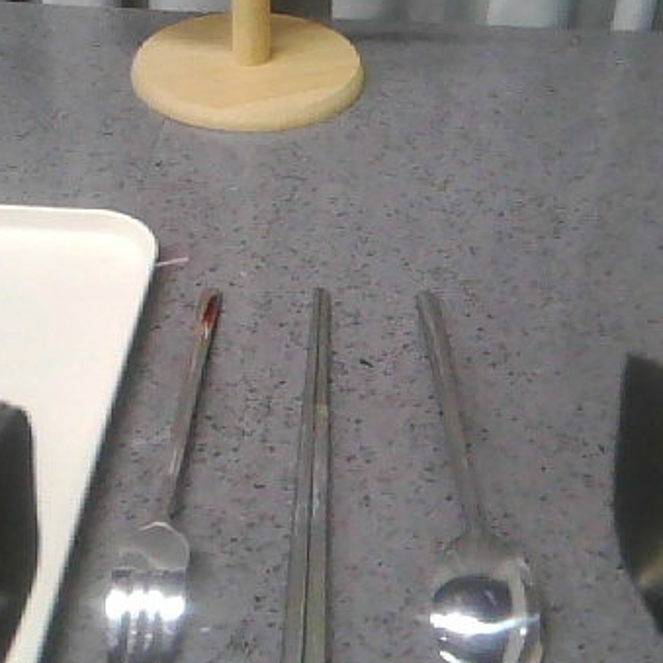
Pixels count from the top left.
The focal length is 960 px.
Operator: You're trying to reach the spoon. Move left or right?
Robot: right
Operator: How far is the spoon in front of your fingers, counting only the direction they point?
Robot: 15.3 centimetres
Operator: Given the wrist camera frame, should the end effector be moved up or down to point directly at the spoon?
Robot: down
